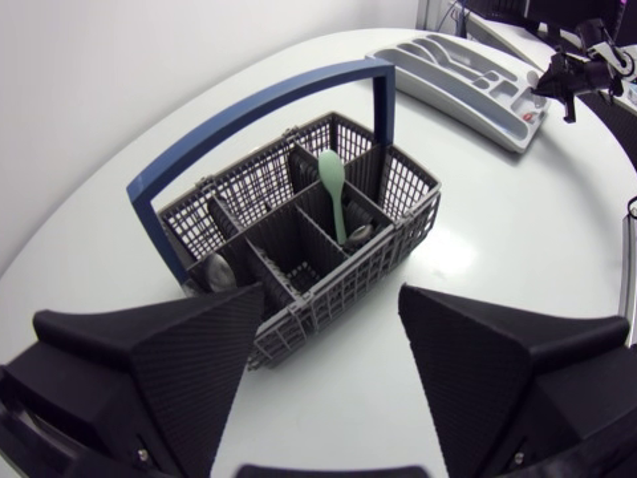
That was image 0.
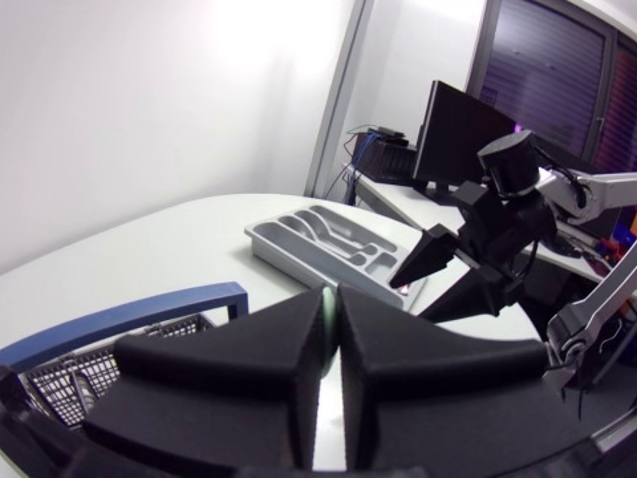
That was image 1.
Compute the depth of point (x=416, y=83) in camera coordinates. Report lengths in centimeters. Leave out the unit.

191

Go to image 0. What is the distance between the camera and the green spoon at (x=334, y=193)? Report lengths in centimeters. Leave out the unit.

26

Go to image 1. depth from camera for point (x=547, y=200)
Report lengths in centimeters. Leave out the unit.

29

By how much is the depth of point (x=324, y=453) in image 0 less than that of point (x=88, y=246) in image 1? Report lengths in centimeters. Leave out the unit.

26

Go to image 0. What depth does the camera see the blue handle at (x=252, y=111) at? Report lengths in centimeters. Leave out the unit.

15

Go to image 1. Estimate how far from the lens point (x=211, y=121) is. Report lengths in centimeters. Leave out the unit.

77

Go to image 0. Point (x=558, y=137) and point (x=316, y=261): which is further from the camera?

point (x=558, y=137)

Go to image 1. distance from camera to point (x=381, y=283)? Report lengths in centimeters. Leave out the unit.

57

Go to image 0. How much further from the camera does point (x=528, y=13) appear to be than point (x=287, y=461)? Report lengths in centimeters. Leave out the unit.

46

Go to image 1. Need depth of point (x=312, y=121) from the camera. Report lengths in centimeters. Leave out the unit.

128

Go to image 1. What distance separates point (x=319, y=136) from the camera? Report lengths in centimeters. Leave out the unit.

97

